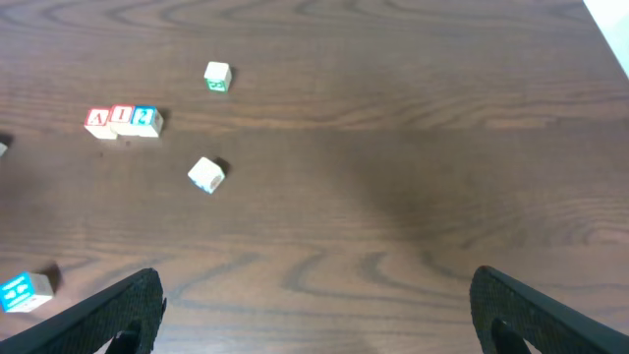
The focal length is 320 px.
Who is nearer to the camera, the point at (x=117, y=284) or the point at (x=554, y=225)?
the point at (x=117, y=284)
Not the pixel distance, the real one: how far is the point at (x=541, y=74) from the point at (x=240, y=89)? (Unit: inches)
roughly 19.5 inches
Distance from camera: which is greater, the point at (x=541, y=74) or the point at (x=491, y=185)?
the point at (x=541, y=74)
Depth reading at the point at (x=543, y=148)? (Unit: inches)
roughly 18.4 inches
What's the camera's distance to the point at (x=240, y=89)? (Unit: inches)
roughly 19.5 inches
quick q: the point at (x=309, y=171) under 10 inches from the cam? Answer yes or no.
no
